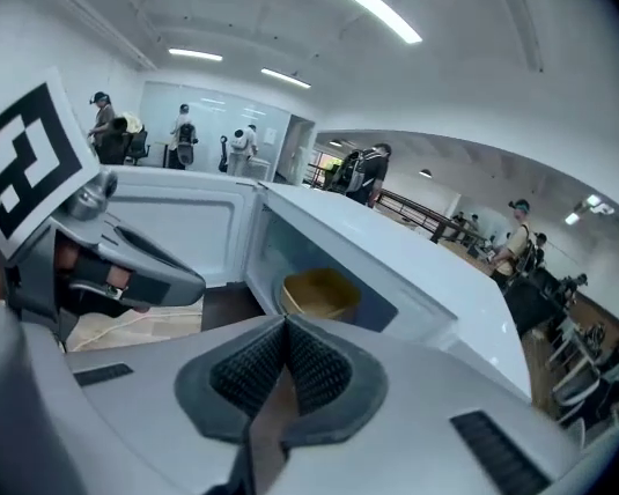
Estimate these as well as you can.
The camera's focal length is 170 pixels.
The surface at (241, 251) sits 344 mm from the camera.
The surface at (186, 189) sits 219 mm from the camera.
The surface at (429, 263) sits 208 mm from the camera.
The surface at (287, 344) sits 106 mm from the camera.
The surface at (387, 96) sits 2586 mm from the camera.
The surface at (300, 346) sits 98 mm from the camera.
